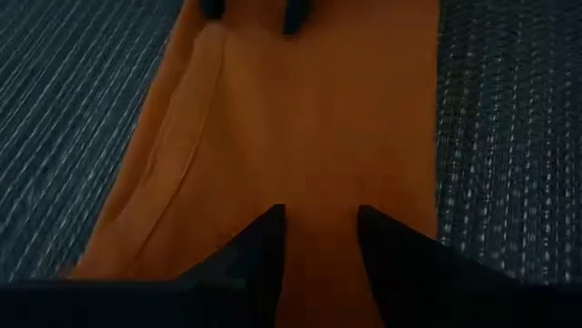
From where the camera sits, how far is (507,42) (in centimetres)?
14.2

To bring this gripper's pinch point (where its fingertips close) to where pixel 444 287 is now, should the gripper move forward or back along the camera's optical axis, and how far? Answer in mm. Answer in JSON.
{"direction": "back", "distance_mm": 53}

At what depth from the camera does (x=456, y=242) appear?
0.368ft

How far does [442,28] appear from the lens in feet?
0.48

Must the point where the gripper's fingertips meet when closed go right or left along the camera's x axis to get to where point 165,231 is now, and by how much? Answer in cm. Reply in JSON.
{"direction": "left", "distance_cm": 5.9}

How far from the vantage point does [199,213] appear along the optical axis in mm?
115

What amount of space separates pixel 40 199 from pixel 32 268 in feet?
0.09

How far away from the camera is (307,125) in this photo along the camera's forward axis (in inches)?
4.99

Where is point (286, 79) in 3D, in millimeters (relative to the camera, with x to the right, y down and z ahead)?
(-3, -40, 135)

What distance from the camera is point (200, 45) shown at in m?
0.14

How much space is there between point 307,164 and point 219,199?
38 millimetres

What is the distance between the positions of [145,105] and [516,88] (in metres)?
0.17

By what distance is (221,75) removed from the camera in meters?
0.14

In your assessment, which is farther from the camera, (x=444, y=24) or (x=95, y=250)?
(x=444, y=24)

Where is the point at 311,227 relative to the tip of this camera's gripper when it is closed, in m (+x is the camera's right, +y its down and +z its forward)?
(-0.003, 0.004, 0.003)

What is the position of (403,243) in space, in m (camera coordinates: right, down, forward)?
(0.028, 0.020, 0.075)

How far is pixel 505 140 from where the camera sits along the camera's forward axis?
126 mm

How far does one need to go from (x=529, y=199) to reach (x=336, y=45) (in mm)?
106

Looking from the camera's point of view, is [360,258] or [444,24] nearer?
[360,258]

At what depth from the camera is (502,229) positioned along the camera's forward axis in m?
0.11

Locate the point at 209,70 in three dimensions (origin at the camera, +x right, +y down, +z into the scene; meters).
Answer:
(-0.039, -0.045, 0.137)

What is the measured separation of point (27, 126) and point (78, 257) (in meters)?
0.07

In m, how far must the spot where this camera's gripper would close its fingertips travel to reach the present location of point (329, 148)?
0.03

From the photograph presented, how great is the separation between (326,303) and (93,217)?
0.320ft
